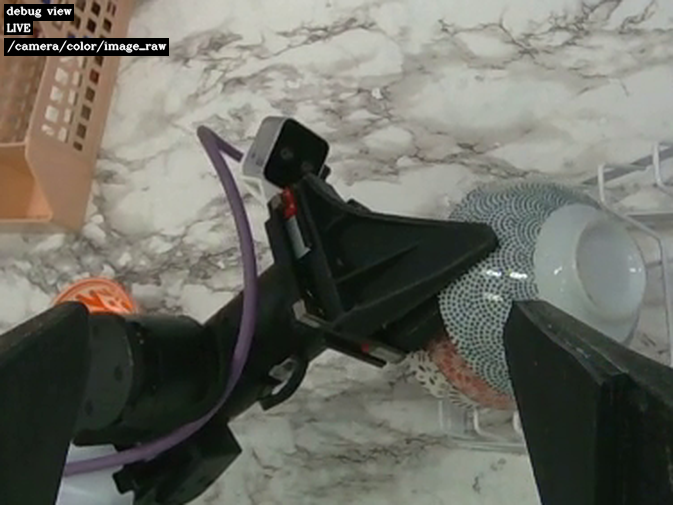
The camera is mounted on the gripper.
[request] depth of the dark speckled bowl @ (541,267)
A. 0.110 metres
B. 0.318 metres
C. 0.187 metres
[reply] B. 0.318 metres
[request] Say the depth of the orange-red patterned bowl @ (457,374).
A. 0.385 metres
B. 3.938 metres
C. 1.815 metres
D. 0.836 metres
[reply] A. 0.385 metres
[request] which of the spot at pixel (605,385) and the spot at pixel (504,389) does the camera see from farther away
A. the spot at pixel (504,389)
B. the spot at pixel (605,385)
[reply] A. the spot at pixel (504,389)
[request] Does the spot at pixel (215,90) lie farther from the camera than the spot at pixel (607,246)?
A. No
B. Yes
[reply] B. Yes
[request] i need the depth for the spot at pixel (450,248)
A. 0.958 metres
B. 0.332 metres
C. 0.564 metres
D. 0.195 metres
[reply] B. 0.332 metres
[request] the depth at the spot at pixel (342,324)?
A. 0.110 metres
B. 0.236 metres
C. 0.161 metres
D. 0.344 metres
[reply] D. 0.344 metres
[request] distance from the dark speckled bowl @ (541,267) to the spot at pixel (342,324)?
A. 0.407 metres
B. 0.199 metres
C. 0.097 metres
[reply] C. 0.097 metres
